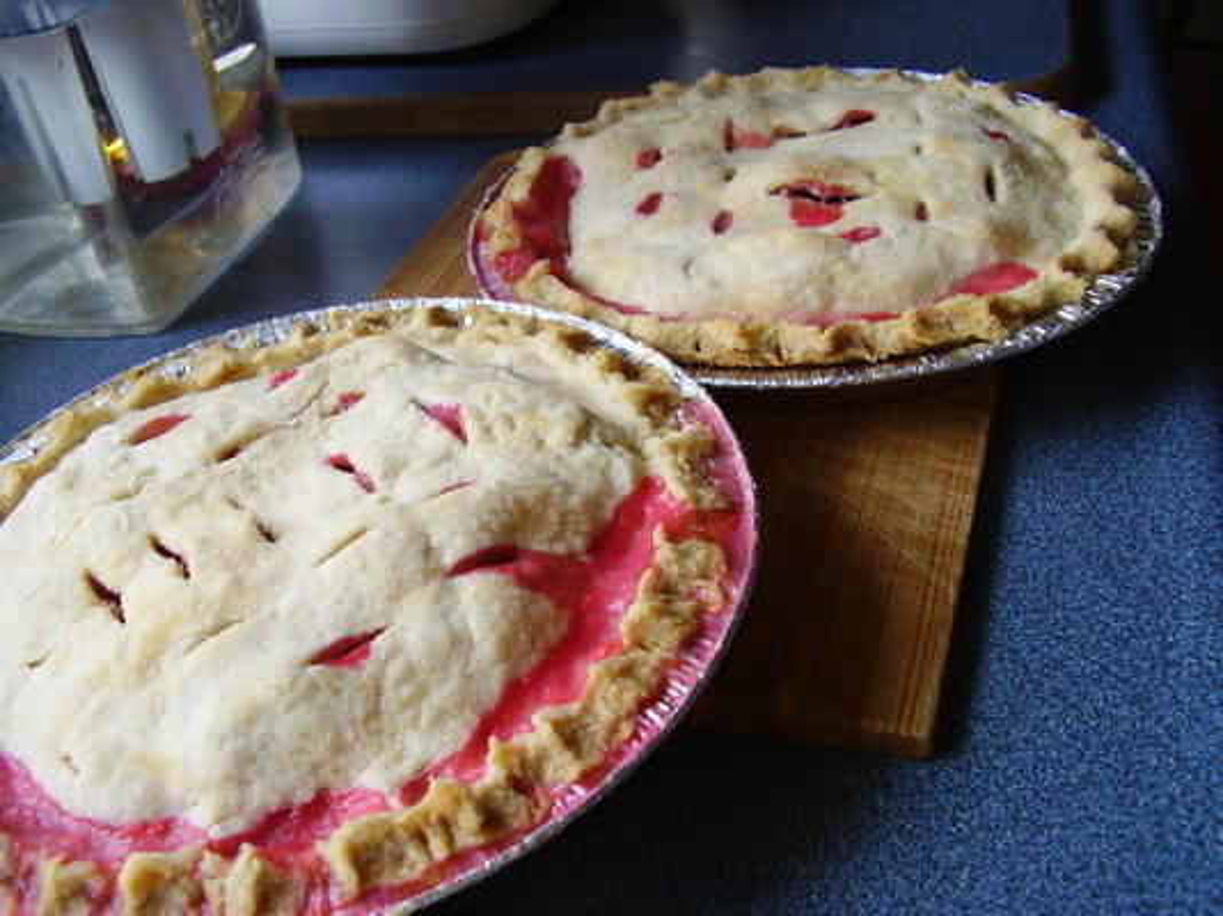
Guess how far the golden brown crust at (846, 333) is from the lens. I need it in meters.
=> The camera is 0.568m from the golden brown crust at (846, 333).
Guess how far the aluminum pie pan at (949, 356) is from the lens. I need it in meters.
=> The camera is 0.563m from the aluminum pie pan at (949, 356).
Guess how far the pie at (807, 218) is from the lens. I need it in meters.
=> The camera is 0.624m from the pie at (807, 218).
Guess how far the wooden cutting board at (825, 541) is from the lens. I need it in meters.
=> The camera is 0.541m from the wooden cutting board at (825, 541).
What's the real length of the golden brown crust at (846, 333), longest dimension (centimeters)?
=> Best guess, 21.7cm.
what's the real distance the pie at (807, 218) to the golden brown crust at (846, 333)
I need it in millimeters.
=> That's roughly 73mm.
